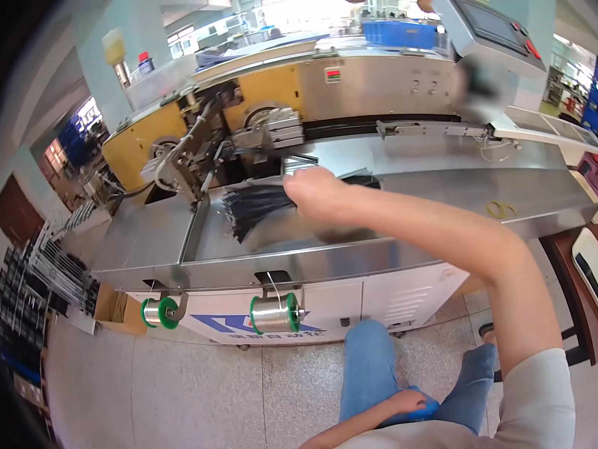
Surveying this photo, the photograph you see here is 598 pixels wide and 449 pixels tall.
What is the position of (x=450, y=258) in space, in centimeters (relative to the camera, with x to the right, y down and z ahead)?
(15.9, 3.6, 20.2)

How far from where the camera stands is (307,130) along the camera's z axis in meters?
0.518

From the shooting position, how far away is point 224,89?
44.5cm

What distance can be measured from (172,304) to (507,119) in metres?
0.838

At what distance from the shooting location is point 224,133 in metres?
0.494

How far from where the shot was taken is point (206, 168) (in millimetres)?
450

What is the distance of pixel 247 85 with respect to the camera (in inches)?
16.22

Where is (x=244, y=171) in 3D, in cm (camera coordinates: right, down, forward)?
(-14.3, -13.7, 57.9)

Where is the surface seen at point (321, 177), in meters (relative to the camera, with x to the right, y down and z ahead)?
(0.028, -0.062, 0.296)

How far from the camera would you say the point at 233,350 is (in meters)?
1.068

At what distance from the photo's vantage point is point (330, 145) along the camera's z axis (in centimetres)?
48.4

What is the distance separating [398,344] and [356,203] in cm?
99.6

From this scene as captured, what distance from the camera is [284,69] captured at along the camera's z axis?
1.263ft

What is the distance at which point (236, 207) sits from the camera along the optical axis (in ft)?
1.165
